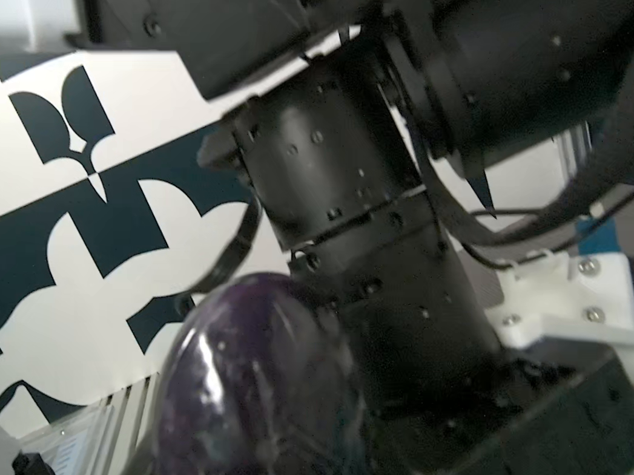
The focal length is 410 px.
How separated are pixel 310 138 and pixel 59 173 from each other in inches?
20.04

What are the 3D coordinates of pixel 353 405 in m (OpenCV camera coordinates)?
(0.006, 0.027, 0.075)

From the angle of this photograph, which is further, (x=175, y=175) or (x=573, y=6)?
(x=175, y=175)

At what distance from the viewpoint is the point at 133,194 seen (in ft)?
1.757

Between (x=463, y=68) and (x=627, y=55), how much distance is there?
0.130 ft

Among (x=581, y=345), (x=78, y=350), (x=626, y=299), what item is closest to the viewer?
(x=581, y=345)

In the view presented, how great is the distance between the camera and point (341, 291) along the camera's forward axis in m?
0.127

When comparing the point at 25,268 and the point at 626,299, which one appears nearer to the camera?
the point at 626,299

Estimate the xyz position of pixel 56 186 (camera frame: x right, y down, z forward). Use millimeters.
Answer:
(-345, -63, 507)

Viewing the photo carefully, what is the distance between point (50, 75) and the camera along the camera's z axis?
471mm

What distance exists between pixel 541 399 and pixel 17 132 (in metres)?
0.593

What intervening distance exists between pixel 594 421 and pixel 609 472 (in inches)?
0.49

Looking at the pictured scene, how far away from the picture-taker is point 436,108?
0.117 metres

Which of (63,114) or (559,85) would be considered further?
(63,114)

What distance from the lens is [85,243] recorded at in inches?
21.04

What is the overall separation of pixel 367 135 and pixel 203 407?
0.090 metres

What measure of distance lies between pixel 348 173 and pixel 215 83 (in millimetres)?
47

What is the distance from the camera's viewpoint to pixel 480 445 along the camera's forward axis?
0.339ft

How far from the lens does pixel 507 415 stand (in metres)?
0.110

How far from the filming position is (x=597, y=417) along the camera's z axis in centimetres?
11.1

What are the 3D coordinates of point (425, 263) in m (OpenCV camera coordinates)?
(0.033, 0.007, 0.129)

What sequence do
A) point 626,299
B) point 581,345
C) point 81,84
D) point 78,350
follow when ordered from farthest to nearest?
point 78,350 → point 81,84 → point 626,299 → point 581,345

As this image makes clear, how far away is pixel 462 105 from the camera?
11.3 cm
